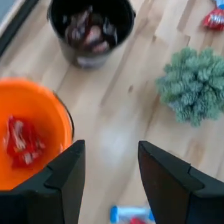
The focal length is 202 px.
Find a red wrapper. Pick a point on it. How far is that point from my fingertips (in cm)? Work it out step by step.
Where the fingertips would meet: at (113, 149), depth ≈ 11.0 cm
Red wrapper: at (22, 140), depth ≈ 36.4 cm
Forward = object depth − fingertip depth = 36.4 − 11.0 = 25.4 cm
Right of the fingertips ≈ -14.1 cm
Down from the fingertips ≈ 3.0 cm
Distance = √(forward² + right² + down²) = √(25.4² + (-14.1)² + 3.0²) = 29.2 cm
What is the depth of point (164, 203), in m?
0.076
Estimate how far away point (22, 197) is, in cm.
3.5
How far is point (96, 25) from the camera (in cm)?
40.8
